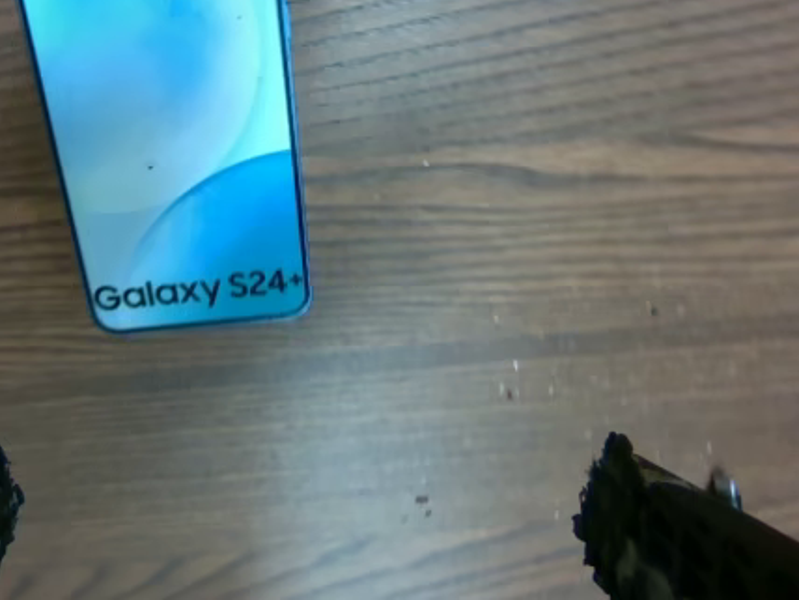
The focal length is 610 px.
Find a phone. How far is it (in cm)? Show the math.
Pixel: (154, 8)
Edge pixels: (51, 131), (293, 110)
Span in the image = √((293 - 51)² + (131 - 110)²) = 243 px
True span ≈ 7.3 cm
Depth = focal length · true span / span in the image = 610 · 7.3 / 243 = 18.3 cm
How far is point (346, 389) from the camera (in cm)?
23.0
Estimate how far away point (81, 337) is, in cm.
21.6
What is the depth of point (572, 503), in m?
0.258
